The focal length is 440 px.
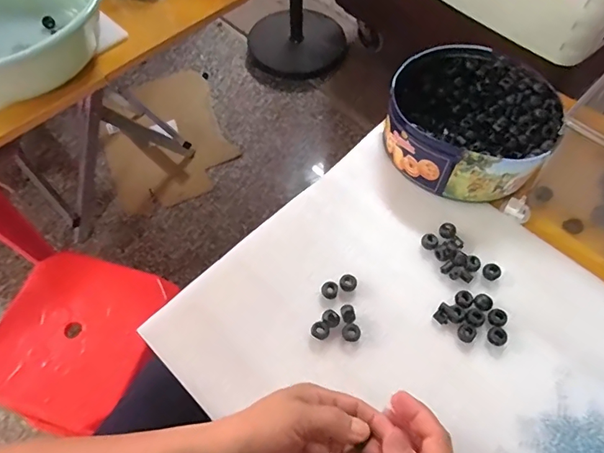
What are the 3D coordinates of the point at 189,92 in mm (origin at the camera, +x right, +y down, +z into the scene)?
(-353, -420, 1395)

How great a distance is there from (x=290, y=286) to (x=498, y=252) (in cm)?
23.0

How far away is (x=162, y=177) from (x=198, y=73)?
0.449 meters

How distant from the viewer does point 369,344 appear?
0.436 m

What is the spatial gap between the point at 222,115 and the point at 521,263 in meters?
1.058

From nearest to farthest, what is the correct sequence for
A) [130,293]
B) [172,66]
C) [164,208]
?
[130,293]
[164,208]
[172,66]

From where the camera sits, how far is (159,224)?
1114 mm

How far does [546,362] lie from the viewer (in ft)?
1.389

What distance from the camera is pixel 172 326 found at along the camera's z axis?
42.4 centimetres

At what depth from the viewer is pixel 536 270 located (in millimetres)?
471

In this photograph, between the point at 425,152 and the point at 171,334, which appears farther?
the point at 425,152

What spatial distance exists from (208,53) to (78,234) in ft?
2.558

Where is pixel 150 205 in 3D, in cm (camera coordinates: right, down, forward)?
(-38.7, -5.3, 113.5)

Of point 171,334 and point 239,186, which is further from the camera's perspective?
point 239,186

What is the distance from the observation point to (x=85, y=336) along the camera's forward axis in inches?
27.37

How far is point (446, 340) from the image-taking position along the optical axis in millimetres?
437

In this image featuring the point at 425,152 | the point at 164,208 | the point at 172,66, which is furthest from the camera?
the point at 172,66

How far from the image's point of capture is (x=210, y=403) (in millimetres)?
414

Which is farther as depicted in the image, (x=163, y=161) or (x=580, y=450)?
(x=163, y=161)

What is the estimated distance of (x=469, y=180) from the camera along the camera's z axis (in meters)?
0.492

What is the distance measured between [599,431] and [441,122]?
37.2 cm

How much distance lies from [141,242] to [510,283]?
2.878 ft

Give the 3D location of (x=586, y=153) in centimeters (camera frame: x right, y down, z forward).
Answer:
(35.2, -9.0, 54.9)
